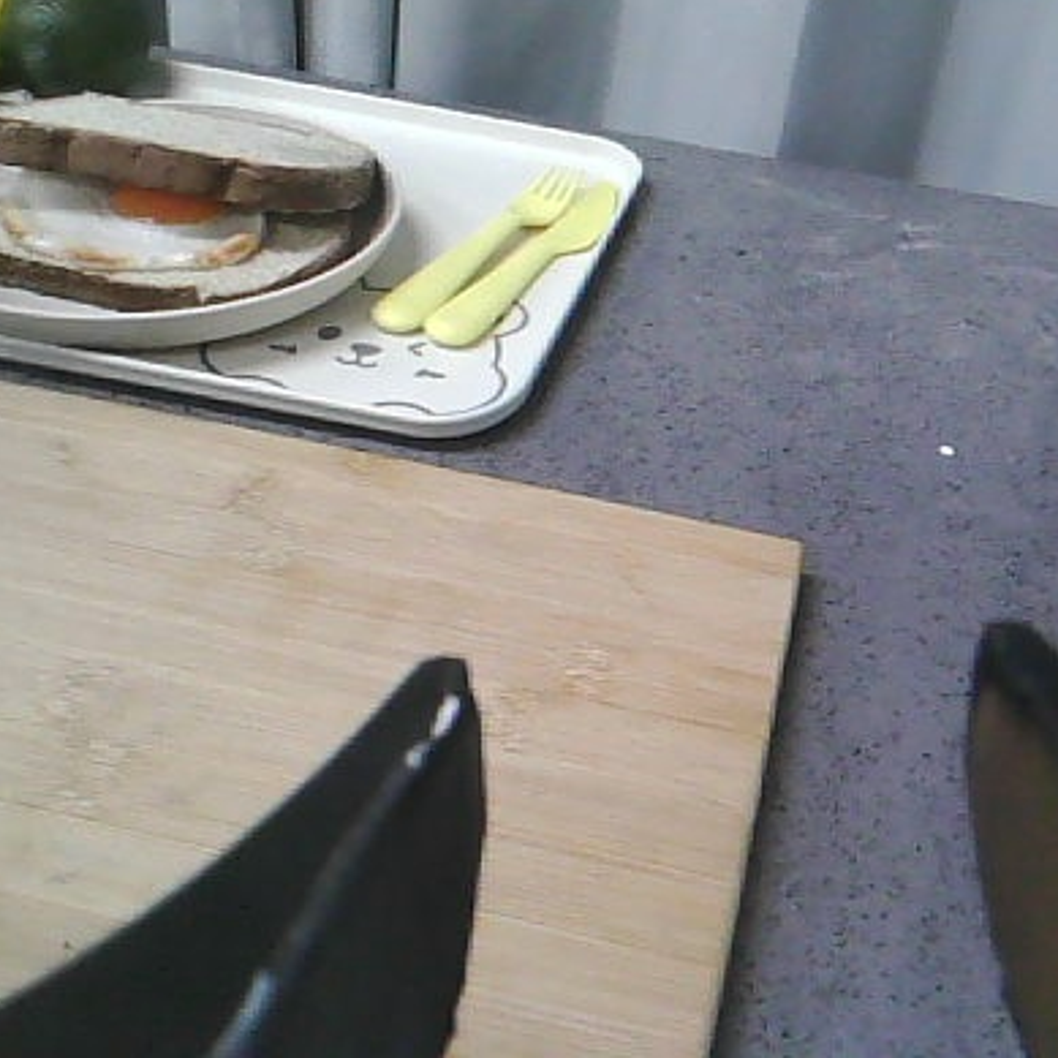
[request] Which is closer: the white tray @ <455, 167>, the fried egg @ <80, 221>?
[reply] The fried egg, I think.
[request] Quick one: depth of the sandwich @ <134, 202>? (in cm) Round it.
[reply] Maybe 53 cm.
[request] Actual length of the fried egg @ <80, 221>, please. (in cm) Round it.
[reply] 10 cm or so.
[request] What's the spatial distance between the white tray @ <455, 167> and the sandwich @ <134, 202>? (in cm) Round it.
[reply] approx 17 cm
